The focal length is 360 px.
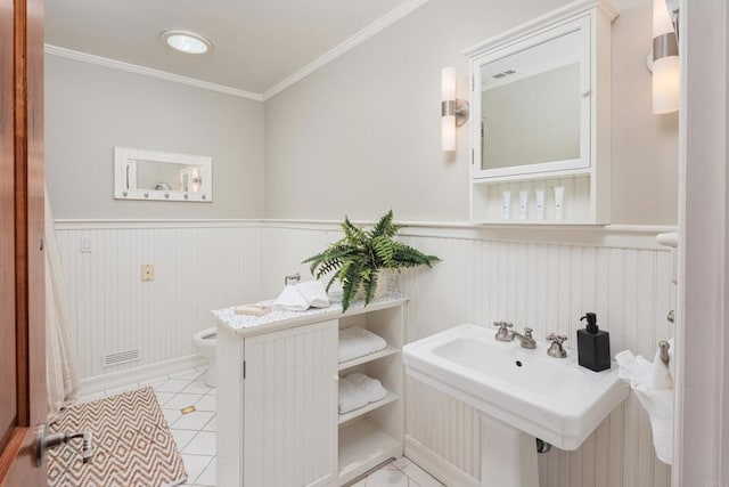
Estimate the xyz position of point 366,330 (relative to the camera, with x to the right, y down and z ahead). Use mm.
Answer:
(10, 496, 2053)

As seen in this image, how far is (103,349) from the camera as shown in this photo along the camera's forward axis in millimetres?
2652

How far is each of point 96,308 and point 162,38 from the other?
76.2 inches

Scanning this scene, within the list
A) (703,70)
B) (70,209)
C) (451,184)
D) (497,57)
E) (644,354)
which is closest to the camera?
(703,70)

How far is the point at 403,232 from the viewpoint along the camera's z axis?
2004 millimetres

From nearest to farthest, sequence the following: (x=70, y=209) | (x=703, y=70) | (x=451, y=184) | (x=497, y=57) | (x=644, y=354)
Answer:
(x=703, y=70)
(x=644, y=354)
(x=497, y=57)
(x=451, y=184)
(x=70, y=209)

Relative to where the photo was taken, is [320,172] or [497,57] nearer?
[497,57]

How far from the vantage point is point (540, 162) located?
53.1 inches

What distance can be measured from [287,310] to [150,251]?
1.83 m

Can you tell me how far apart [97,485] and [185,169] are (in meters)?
2.20

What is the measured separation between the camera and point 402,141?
2014 mm

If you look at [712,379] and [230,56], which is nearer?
[712,379]

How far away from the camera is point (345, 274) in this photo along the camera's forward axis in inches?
65.0

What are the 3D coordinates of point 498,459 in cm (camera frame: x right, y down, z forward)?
(46, 73, 122)

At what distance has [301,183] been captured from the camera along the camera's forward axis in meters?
2.90

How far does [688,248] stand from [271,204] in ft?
10.7

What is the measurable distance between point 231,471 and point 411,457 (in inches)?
37.5

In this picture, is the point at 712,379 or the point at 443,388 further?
the point at 443,388

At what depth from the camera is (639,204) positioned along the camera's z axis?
1190 mm

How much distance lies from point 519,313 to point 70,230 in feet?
9.63

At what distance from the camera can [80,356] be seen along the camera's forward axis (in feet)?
8.46

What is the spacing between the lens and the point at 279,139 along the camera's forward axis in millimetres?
3188

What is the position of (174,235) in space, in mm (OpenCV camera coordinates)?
(-1559, -66, 2943)
